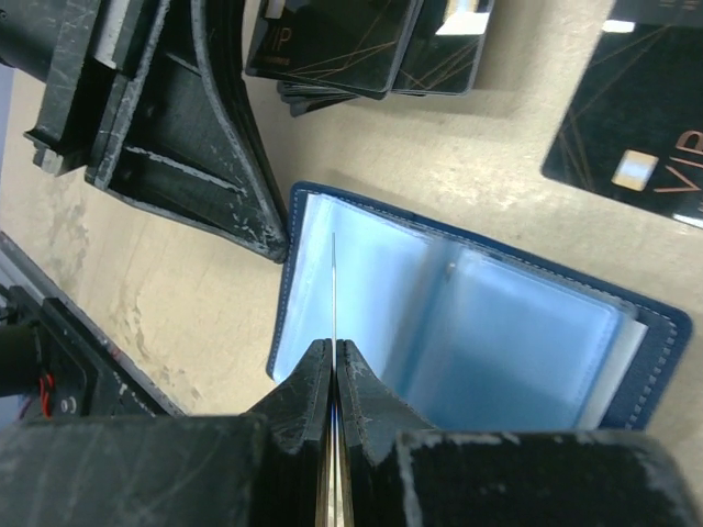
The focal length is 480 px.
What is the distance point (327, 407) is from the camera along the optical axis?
89 mm

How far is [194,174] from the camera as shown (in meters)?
0.20

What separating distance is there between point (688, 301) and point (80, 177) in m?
0.43

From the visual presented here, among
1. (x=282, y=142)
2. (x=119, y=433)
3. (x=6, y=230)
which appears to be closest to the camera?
(x=119, y=433)

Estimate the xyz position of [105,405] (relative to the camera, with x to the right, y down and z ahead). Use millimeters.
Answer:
(-188, 109, 357)

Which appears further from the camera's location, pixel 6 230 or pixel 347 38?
pixel 6 230

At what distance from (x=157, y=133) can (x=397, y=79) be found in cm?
9.8

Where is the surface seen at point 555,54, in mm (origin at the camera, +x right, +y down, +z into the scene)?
(70, -72, 166)

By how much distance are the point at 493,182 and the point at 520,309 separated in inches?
1.95

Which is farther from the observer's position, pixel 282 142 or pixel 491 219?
pixel 282 142

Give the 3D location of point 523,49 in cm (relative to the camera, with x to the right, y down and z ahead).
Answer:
(6.2, -7.7, 17.3)

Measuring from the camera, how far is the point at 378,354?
195mm

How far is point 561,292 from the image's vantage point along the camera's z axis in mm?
150

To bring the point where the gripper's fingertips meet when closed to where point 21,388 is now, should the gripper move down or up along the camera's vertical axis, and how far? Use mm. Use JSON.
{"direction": "down", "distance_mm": 79}

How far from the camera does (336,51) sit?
0.19 meters

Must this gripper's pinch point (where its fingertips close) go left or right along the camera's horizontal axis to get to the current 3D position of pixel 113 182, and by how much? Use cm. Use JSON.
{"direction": "left", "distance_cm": 9.2}

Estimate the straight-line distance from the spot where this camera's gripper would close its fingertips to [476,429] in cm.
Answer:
6.2

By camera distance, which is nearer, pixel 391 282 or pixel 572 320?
pixel 572 320

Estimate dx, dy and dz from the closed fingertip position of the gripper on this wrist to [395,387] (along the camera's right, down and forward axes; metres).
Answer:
(0.023, 0.021, 0.043)

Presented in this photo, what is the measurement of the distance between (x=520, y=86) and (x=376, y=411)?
138mm

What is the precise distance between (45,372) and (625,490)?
474mm

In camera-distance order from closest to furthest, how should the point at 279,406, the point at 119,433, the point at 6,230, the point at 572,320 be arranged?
the point at 119,433, the point at 279,406, the point at 572,320, the point at 6,230

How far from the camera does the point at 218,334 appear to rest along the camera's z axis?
281mm

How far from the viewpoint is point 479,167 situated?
182 mm

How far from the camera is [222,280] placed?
0.914 feet

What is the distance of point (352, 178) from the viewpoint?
221mm
